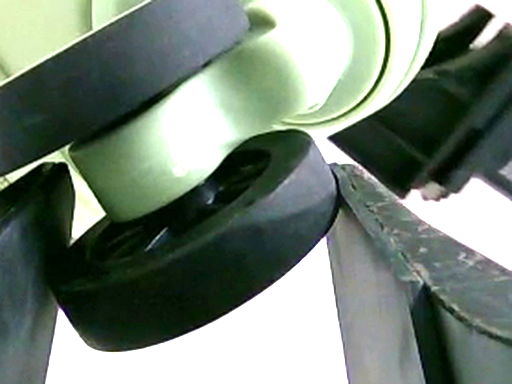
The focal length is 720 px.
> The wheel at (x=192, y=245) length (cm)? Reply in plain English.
4.9 centimetres.
